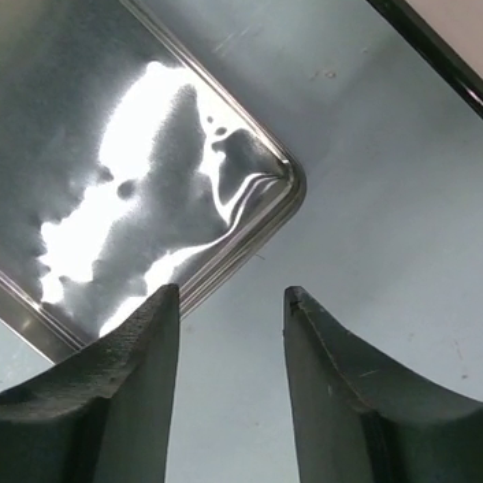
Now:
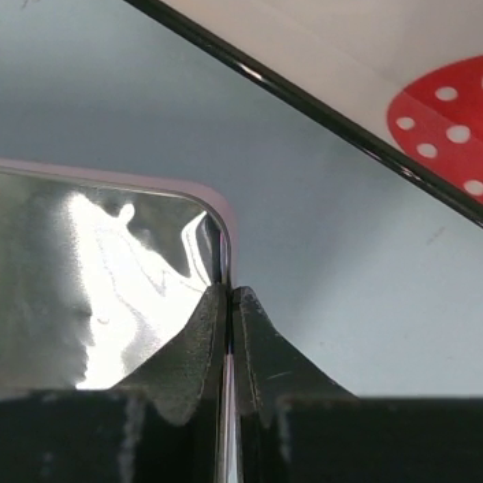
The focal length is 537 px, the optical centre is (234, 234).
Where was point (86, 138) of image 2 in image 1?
[335, 242]
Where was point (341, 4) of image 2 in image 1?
out of view
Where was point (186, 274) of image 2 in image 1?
moved
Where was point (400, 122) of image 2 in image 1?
out of view
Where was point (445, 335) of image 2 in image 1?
out of view
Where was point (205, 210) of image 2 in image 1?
moved
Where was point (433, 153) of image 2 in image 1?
out of view
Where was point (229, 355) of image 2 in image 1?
on the gripper
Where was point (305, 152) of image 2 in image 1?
out of view
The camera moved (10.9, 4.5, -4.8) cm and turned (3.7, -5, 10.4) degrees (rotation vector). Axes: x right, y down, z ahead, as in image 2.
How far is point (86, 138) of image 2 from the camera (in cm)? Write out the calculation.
Same point in image 1: (335, 242)
Lens distortion: small
With the camera's turn undone = (335, 242) rotated by (-3.7, 5, -10.4) degrees = (387, 254)
Parallax in x = 387 - 86 = 301 px
Pixels from centre = 387 - 234 = 153 px
Depth = (focal length * move right - pixels from centre * move ahead) / parallax = (537 * 10.9 - 153 * (-4.8)) / 301 = (5853.3 - (-734.4)) / 301 = 6587.7 / 301 = 21.9 cm
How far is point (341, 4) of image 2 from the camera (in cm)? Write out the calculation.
Same point in image 1: out of view, so can't triangulate
Depth ≈ 18.0 cm
